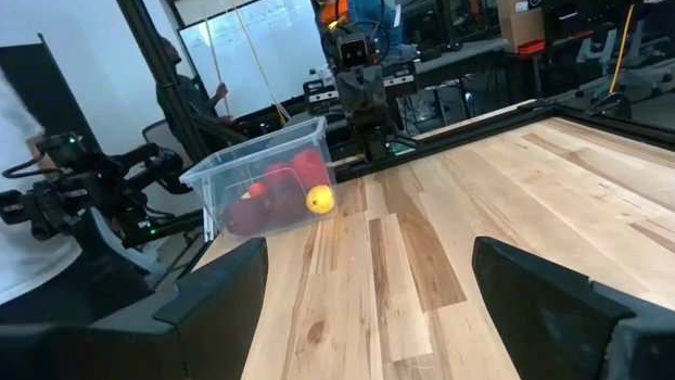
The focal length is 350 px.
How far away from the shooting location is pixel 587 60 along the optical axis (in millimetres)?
2620

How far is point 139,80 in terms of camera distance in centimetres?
294.1

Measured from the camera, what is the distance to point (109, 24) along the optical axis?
109.65 inches

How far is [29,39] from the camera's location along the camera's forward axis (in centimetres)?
232.5

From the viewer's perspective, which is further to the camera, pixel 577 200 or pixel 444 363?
pixel 577 200

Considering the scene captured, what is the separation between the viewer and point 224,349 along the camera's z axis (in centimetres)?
7.6

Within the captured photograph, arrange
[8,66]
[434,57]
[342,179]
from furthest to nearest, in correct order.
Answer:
1. [8,66]
2. [434,57]
3. [342,179]

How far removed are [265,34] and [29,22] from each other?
5.268ft

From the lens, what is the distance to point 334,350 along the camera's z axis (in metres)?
0.332

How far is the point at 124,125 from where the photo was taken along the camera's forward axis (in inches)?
109.29

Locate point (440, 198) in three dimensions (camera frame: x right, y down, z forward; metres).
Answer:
(0.161, 0.013, 0.549)

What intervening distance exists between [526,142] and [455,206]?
0.241 meters

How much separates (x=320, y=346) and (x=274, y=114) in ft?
10.409

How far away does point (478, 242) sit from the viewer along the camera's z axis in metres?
0.106

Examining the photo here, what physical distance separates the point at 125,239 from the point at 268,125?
8.620ft

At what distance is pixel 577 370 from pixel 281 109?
3.254 m

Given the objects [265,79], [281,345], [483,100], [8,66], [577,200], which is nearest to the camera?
[281,345]

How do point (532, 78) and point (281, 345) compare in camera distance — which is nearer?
point (281, 345)

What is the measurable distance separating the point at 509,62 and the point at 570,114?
206.4cm

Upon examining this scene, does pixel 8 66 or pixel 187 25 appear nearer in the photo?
pixel 8 66

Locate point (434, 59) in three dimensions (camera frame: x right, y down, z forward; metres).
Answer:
(0.310, -0.417, 1.116)

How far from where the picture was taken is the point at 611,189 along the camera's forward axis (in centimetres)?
41.6

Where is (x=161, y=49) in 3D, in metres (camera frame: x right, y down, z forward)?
(-0.345, -0.275, 0.693)
